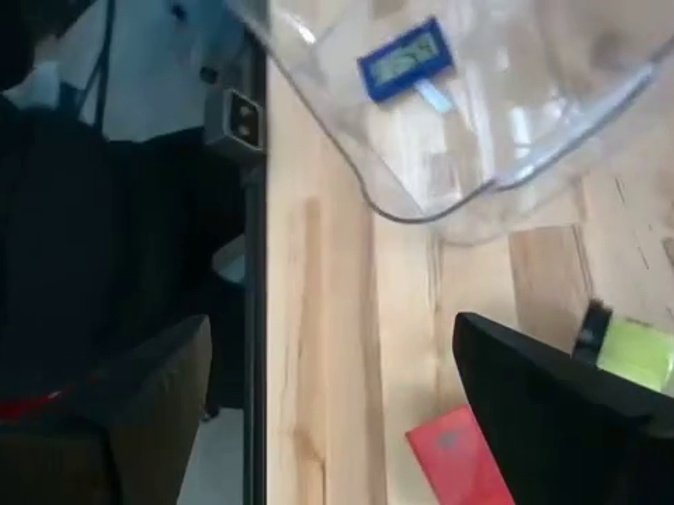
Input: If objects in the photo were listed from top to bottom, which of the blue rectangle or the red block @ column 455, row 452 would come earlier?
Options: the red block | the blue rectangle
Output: the blue rectangle
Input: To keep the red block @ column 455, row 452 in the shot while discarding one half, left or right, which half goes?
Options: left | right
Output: left
